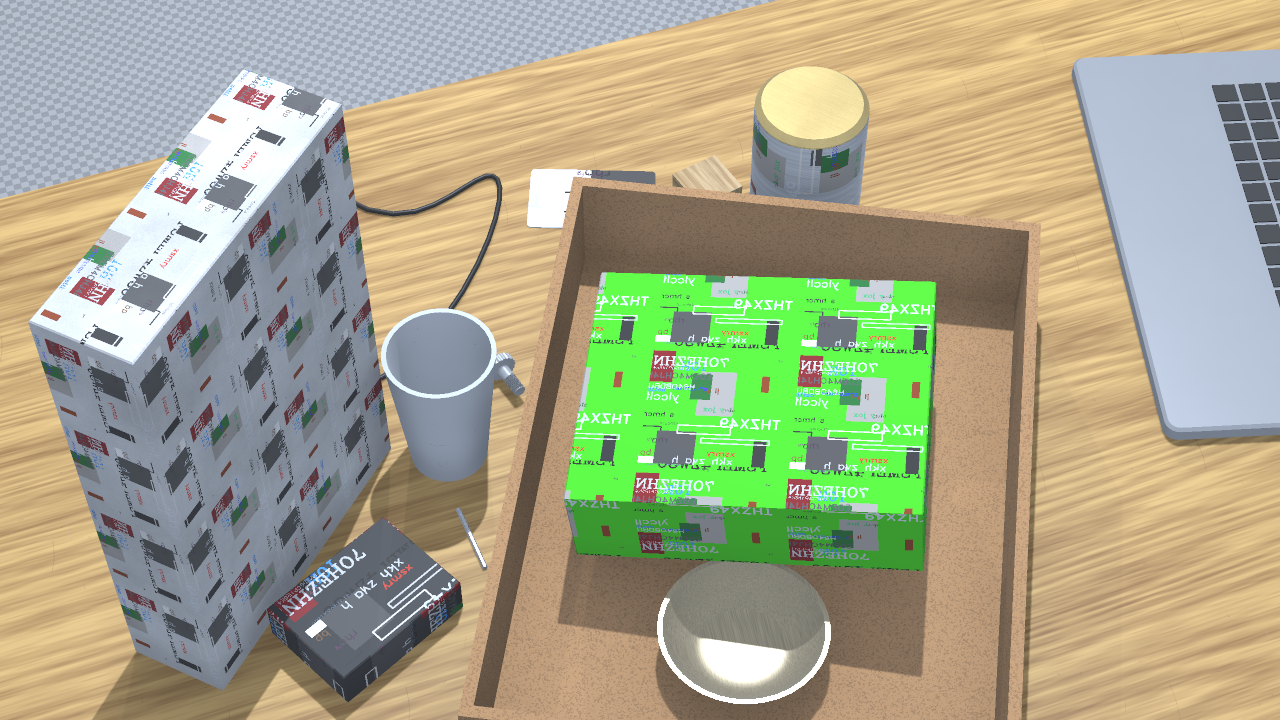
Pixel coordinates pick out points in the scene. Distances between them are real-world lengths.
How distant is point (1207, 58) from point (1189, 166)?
0.359 ft

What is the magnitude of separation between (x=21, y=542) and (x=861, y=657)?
512mm

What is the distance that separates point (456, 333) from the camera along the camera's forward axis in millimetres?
1392

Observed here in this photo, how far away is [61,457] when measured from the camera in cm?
143.5

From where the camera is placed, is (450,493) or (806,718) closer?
(806,718)

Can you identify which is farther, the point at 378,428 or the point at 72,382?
the point at 378,428

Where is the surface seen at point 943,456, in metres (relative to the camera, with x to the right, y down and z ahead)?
(0.189, 0.060, 1.431)

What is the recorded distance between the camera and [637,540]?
134.4cm

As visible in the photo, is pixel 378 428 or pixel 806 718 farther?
pixel 378 428

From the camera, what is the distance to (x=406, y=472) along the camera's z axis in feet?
4.683

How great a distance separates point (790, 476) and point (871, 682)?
131 mm

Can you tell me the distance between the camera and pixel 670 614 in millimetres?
1336

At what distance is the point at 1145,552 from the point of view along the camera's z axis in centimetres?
139.0

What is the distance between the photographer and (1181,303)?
4.911 feet

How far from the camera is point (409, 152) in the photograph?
159.9 cm

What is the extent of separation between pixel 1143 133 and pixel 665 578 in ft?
1.614

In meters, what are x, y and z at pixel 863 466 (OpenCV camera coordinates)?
(0.127, 0.061, 1.309)
